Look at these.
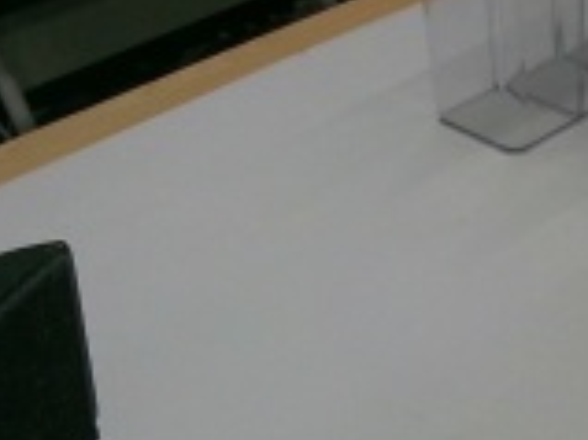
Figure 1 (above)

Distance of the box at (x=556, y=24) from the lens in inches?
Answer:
14.1
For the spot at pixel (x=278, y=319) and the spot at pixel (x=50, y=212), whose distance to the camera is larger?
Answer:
spot at pixel (x=50, y=212)
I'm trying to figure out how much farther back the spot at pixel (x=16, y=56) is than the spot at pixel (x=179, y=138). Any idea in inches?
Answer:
52.1
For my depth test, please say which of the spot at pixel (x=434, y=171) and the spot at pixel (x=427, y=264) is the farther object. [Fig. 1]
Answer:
spot at pixel (x=434, y=171)
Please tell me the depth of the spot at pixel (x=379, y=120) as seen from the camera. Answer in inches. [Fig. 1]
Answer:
16.7
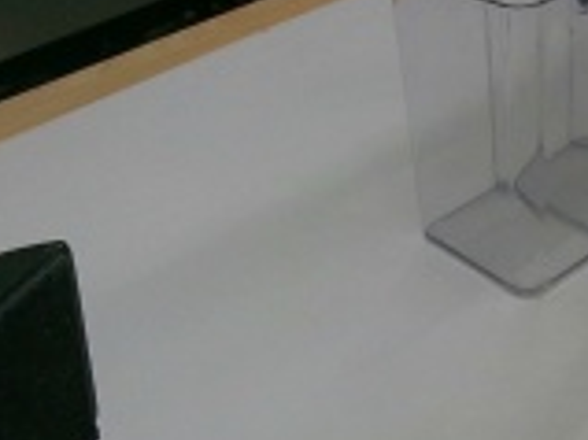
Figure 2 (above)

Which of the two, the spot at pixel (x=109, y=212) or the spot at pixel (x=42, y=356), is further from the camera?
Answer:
spot at pixel (x=109, y=212)
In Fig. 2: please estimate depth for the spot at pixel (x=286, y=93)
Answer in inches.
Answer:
17.1
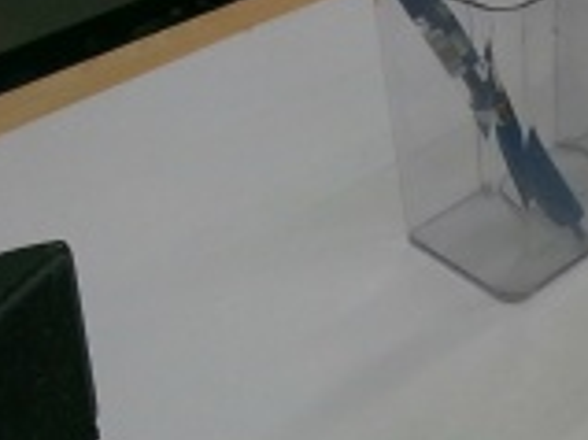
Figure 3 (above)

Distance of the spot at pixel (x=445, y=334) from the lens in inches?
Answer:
10.3
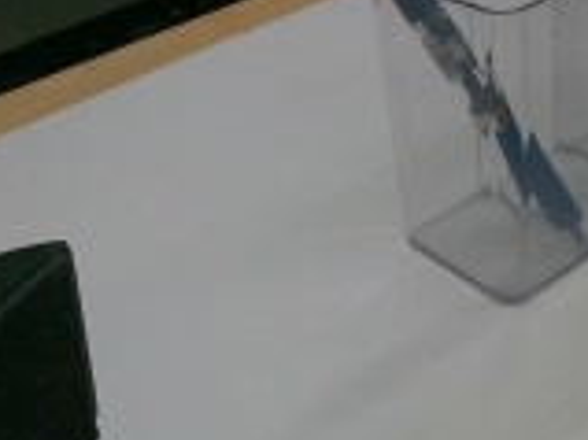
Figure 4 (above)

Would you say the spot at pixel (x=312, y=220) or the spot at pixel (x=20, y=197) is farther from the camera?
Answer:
spot at pixel (x=20, y=197)
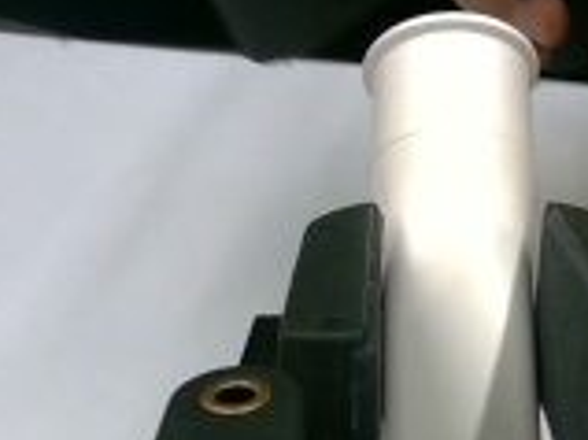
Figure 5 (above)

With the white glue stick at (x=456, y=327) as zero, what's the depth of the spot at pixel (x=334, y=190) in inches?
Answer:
9.8
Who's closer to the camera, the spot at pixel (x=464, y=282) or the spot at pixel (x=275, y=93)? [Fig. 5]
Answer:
spot at pixel (x=464, y=282)
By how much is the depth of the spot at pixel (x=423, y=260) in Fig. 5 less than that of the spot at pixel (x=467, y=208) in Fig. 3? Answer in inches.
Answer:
6.4
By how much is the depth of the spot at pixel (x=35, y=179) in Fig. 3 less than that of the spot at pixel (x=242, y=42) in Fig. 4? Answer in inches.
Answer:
3.4
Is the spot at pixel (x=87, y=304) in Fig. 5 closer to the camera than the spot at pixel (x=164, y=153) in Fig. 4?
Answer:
Yes
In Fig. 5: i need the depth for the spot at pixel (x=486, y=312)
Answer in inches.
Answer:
3.8
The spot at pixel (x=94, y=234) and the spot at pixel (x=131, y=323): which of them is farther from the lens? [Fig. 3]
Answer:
spot at pixel (x=94, y=234)
